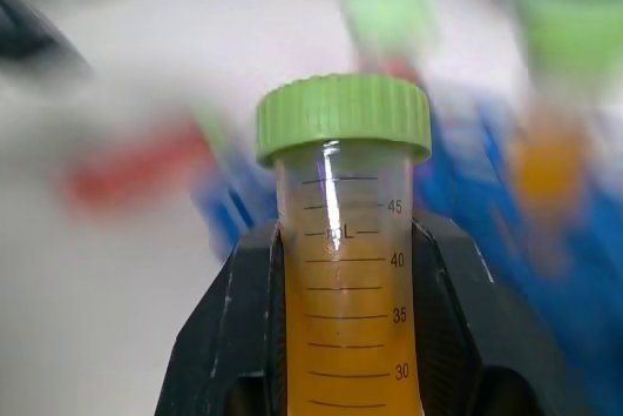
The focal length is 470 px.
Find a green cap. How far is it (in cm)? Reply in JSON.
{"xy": [334, 106], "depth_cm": 8.0}
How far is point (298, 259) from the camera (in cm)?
8.6
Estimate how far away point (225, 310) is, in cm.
6.8
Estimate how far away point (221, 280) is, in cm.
7.5
